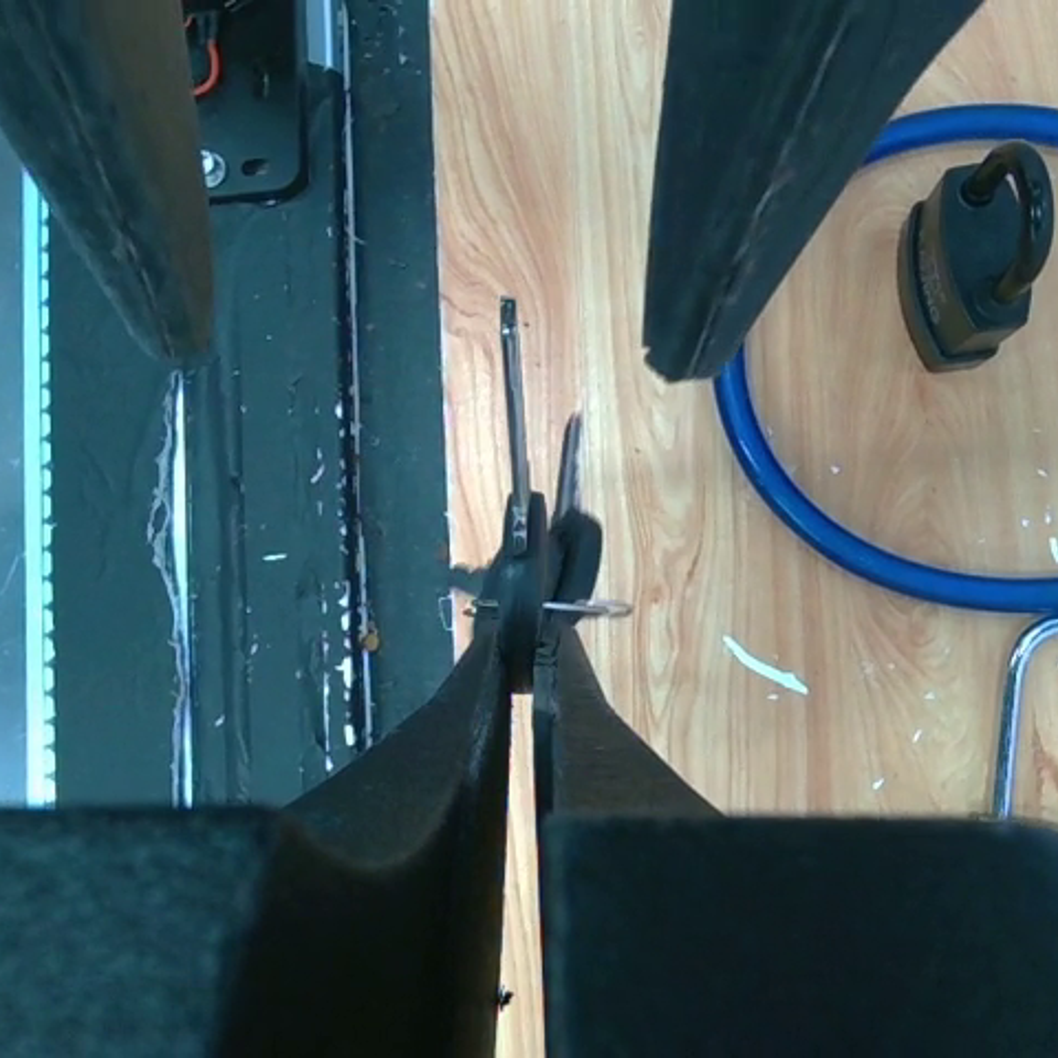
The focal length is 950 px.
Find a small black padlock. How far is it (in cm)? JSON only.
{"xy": [979, 230], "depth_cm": 28.0}
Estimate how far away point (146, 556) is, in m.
0.358
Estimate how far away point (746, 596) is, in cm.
33.4
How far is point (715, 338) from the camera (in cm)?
9.2
